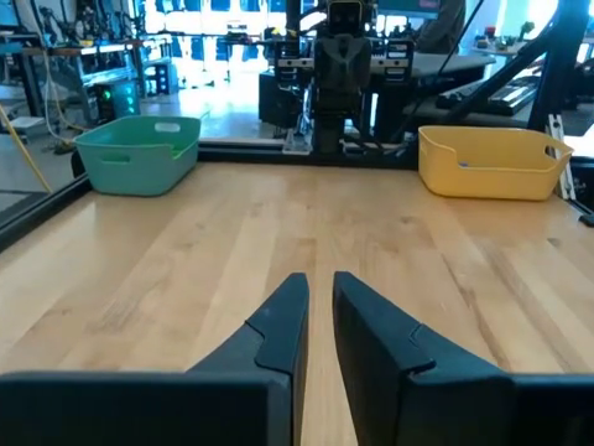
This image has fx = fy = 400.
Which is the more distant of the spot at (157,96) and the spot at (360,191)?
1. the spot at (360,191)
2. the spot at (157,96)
2
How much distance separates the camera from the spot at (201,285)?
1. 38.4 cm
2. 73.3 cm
1
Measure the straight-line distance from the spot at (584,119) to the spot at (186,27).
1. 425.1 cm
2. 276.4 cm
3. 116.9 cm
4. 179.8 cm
1
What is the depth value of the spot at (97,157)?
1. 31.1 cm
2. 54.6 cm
2
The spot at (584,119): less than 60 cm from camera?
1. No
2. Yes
1
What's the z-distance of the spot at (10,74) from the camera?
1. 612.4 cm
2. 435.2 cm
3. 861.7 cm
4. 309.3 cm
2
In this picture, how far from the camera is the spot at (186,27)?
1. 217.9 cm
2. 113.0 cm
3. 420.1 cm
3
